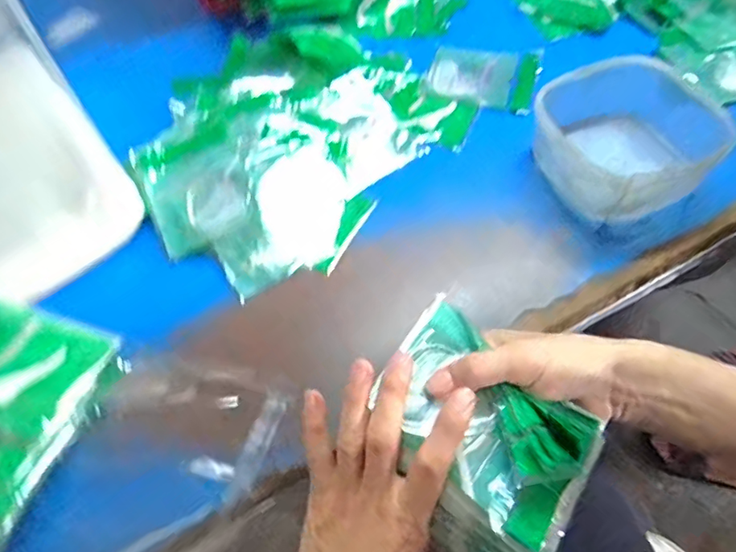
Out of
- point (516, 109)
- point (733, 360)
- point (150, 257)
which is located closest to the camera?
point (150, 257)

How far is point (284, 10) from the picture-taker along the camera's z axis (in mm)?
664

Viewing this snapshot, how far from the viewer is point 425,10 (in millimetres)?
745

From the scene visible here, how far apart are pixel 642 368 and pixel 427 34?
0.553 m

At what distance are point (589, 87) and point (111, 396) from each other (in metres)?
0.577

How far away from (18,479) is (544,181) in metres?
0.535

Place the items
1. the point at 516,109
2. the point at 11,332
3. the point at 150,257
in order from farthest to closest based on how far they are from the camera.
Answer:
1. the point at 516,109
2. the point at 150,257
3. the point at 11,332

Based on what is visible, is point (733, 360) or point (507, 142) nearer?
point (507, 142)

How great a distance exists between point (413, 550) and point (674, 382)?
7.70 inches

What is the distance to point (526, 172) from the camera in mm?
576

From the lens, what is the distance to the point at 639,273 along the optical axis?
0.516m

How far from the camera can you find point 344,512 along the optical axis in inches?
12.74

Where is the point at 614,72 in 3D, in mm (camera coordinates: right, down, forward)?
(270, -222, 580)

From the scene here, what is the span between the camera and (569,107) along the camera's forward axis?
61.3 centimetres

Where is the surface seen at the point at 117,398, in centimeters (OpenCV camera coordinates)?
(-21.5, 10.5, 46.8)

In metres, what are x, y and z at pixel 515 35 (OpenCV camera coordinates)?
(0.193, -0.316, 0.699)

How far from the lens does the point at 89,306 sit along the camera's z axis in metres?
0.510

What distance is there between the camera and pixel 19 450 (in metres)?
0.412

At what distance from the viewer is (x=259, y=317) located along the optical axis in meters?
0.512

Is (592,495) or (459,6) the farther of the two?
(459,6)

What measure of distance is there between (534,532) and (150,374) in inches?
13.54

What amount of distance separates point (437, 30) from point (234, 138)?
0.335 m

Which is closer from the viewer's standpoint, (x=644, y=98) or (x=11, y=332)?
(x=11, y=332)
